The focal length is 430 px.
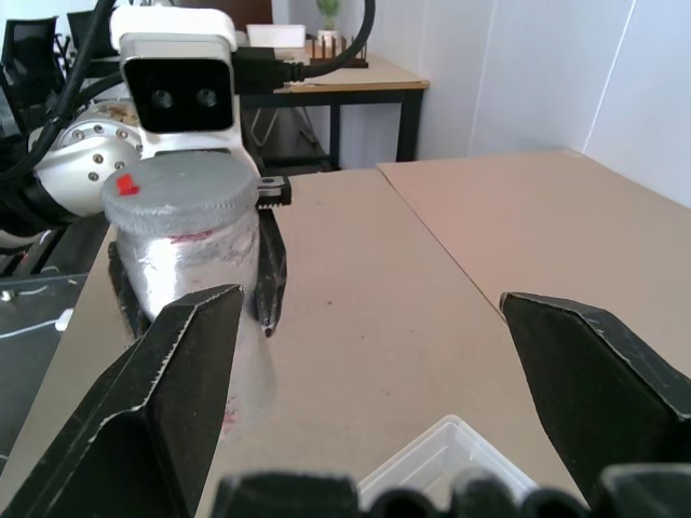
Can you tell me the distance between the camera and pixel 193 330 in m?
0.07

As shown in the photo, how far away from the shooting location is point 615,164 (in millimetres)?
702

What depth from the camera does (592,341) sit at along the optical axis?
72 millimetres

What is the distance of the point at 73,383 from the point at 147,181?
0.25 m

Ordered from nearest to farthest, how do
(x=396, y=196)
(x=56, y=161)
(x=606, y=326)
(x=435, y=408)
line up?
(x=606, y=326)
(x=56, y=161)
(x=435, y=408)
(x=396, y=196)

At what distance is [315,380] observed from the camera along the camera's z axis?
33.1cm

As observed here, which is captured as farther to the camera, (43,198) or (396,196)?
(396,196)

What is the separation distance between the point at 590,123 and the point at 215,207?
0.81 meters

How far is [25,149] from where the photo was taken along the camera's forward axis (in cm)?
24.9

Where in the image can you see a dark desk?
(356, 80)

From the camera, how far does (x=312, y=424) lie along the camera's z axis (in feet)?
0.98

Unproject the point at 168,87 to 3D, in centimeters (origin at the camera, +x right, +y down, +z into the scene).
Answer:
(-7.0, -7.0, 17.4)

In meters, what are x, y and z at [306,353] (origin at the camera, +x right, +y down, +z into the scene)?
(-0.028, 0.078, 0.353)

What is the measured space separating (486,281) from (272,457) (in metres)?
0.28

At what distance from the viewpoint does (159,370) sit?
63mm

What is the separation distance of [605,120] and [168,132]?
0.76 metres

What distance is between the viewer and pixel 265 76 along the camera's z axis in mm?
191

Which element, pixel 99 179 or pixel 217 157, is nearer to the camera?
pixel 217 157
